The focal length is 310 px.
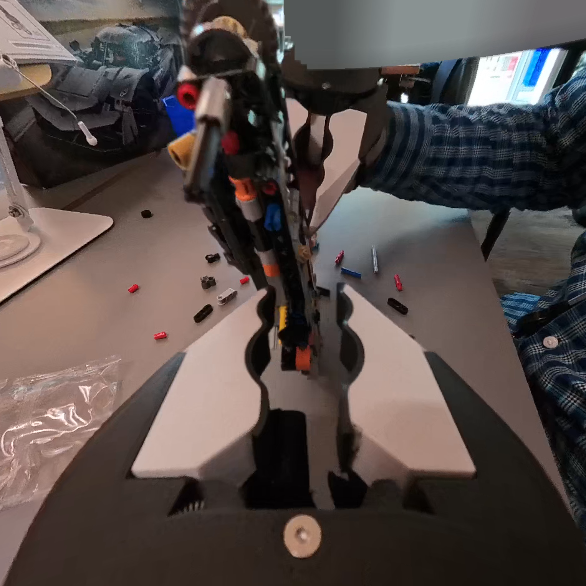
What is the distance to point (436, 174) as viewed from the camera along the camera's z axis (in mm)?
356

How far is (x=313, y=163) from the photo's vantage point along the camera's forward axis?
10.66 inches

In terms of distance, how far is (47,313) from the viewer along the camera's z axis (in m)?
0.319

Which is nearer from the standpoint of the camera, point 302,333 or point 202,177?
point 202,177

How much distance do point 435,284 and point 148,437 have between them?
0.322 m

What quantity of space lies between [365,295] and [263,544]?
0.942 ft

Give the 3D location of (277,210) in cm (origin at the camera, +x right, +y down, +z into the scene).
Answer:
(-0.5, -3.1, 12.2)

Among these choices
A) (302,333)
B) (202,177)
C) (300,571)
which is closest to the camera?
(300,571)

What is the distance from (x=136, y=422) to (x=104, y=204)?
0.539m

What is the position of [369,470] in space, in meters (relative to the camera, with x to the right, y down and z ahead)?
(0.017, 0.040, 0.065)

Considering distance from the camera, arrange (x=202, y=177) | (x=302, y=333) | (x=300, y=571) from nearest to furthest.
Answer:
(x=300, y=571)
(x=202, y=177)
(x=302, y=333)

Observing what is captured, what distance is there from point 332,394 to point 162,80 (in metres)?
0.726

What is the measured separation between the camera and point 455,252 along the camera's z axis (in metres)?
0.370

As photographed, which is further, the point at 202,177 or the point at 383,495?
the point at 202,177

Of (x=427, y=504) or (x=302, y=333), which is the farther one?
(x=302, y=333)

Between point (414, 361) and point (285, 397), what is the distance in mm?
162

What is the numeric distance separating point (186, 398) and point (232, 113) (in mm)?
84

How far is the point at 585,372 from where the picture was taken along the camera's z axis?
0.695 ft

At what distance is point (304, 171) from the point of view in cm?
27.8

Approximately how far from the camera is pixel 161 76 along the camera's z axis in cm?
66.9

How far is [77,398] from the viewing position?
24.0 cm

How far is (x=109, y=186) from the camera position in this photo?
0.567 meters

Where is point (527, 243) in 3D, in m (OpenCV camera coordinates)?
(1.329, -0.272, 1.722)
